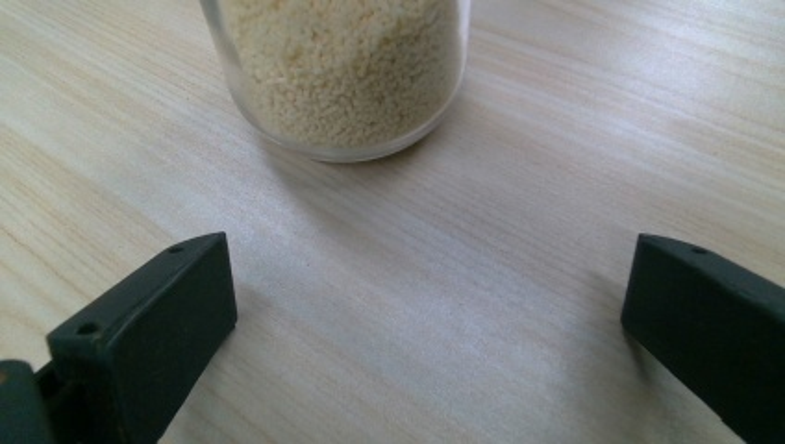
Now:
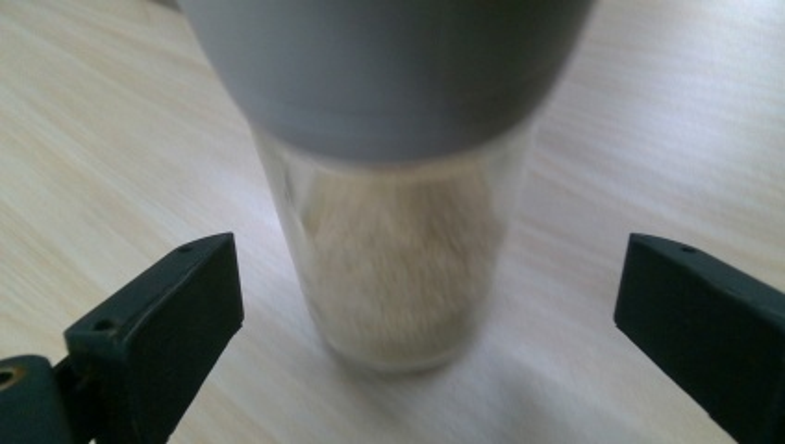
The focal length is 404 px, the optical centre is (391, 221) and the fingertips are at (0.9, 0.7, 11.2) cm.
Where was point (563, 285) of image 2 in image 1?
[544, 94]
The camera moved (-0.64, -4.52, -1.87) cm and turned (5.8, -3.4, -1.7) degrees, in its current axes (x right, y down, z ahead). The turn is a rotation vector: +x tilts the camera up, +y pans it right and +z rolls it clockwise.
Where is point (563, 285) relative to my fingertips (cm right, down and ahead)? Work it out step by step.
In image 1: (544, 94)
Lens distortion: small
With the camera's turn undone = (544, 94) rotated by (-5.8, 3.4, 1.7) degrees = (571, 140)
Parallax in y = 140 - 285 = -145 px
Pixels from centre = 140 - 221 = -81 px
Depth = (focal length * move down - pixels from centre * move ahead) / parallax = (404 * (-4.52) - (-81) * (-1.87)) / (-145) = (-1826.08 - 151.47) / (-145) = -1977.55 / (-145) = 13.6 cm
Right of the camera = (x - centre x) * depth / focal length = (563 - 391) * 13.6 / 404 = 5.8 cm
Down from the camera = (y - centre y) * depth / focal length = (285 - 221) * 13.6 / 404 = 2.2 cm
From the fingertips = (right, down, depth) - fingertips = (5.8, 2.2, 13.6) - (0.9, 0.7, 11.2) = (4.9, 1.5, 2.4) cm
Between the fingers? no
